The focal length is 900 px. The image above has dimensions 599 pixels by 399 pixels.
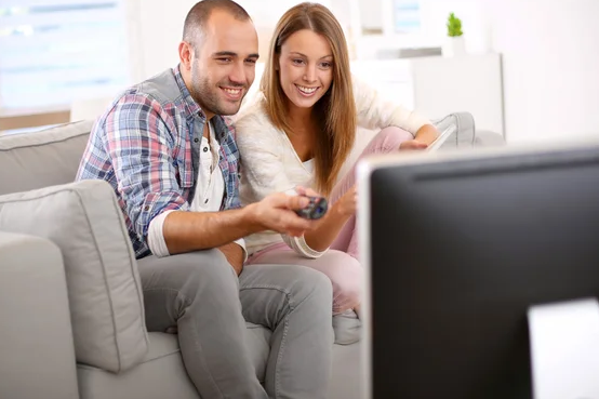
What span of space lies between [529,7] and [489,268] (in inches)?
146

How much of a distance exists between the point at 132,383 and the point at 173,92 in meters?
0.71

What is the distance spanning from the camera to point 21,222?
182cm

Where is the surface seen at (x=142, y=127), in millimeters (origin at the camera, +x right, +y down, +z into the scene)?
(-349, -161, 1990)

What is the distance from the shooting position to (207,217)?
5.98 feet

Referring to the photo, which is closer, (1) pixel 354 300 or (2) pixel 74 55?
(1) pixel 354 300

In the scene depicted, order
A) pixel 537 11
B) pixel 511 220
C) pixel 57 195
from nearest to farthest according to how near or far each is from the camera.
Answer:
pixel 511 220 < pixel 57 195 < pixel 537 11

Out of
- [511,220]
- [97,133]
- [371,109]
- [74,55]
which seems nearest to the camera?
[511,220]

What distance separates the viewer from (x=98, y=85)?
22.3ft

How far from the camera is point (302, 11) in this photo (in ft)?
7.70

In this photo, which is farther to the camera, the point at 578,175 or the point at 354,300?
the point at 354,300

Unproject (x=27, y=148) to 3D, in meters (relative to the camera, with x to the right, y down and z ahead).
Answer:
(-0.71, -0.13, 2.34)

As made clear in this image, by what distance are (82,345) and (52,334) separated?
0.35 ft

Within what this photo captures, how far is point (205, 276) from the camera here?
6.00 ft

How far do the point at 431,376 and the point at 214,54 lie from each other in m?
1.42

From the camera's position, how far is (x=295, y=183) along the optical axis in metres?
2.38

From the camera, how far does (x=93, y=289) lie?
1.76 metres

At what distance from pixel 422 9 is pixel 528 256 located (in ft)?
15.5

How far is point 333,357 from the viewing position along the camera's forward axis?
2.14m

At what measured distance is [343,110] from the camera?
240 centimetres

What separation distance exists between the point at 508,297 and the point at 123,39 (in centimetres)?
633

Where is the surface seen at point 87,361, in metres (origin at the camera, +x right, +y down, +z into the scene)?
(-0.43, 0.33, 1.81)

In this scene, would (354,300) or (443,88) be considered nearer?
(354,300)
